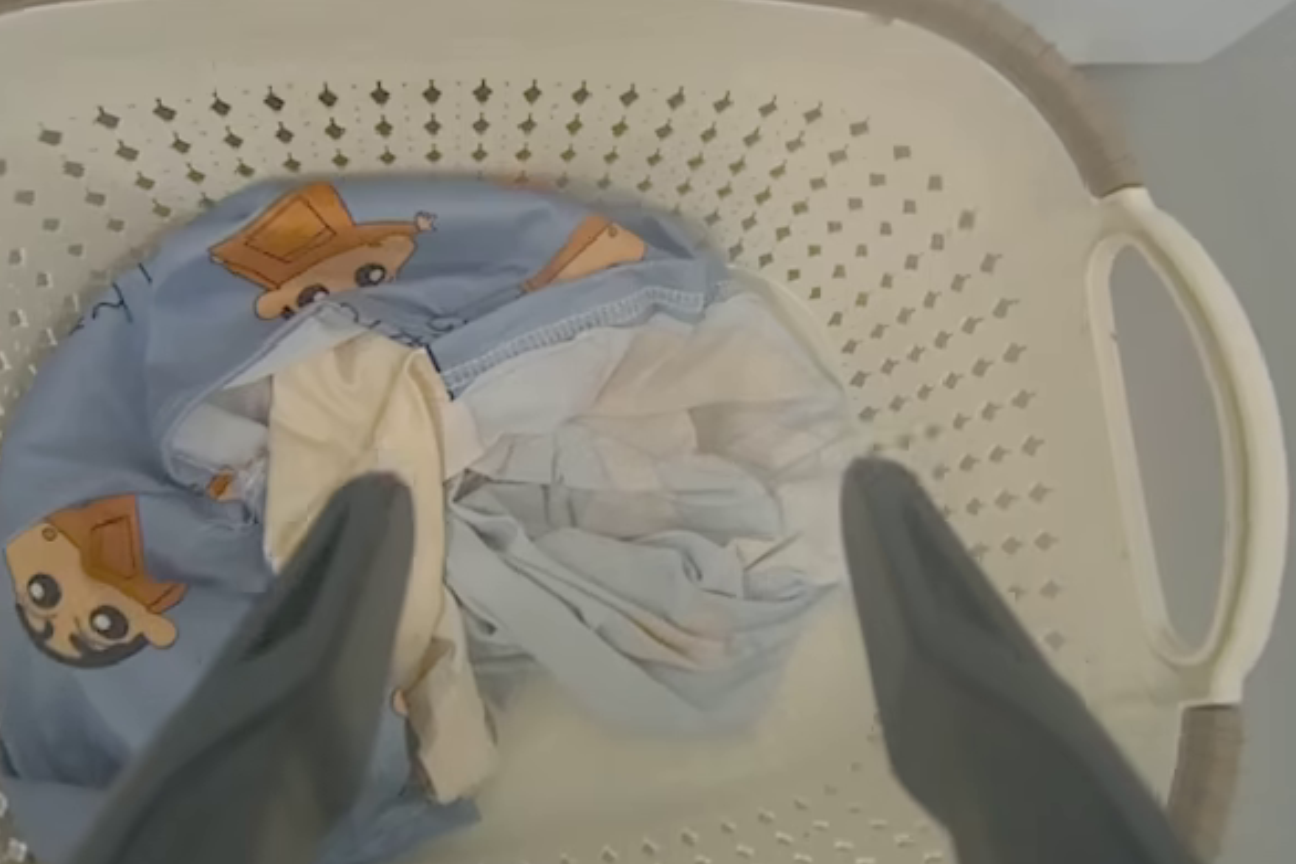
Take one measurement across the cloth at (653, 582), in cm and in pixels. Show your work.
Actual size ≈ 12.0 cm
Opposite edges: (653, 317), (653, 730)
Size in pixels = 730 − 317 = 413 px
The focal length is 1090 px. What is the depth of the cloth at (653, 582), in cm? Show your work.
Distance from the camera = focal length × actual size / size in pixels = 1090 × 12.0 / 413 = 31.7 cm
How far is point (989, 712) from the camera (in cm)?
7.3
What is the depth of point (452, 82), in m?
0.263
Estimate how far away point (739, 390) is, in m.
0.343
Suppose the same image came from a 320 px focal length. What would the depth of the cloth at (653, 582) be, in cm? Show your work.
Distance from the camera = focal length × actual size / size in pixels = 320 × 12.0 / 413 = 9.3 cm
